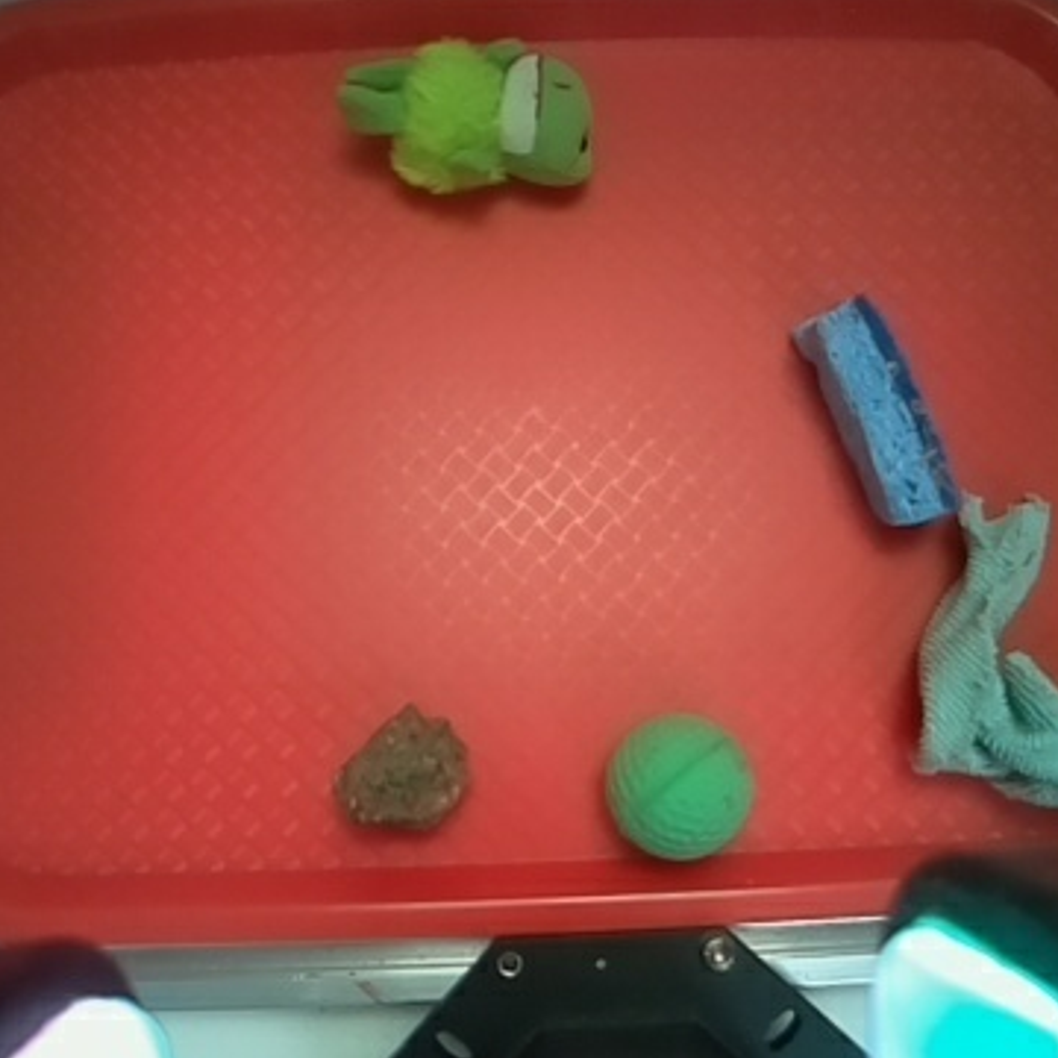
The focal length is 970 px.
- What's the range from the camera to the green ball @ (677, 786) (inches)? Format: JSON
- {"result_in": 10}
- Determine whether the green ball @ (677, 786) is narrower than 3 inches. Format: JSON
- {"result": true}
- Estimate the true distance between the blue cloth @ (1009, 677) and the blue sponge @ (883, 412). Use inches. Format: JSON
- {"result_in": 3}
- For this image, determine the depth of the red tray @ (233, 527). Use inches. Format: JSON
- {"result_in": 12}
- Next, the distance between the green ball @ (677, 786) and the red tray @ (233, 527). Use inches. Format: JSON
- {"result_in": 6}
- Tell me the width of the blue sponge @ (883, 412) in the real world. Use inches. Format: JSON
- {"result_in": 1}
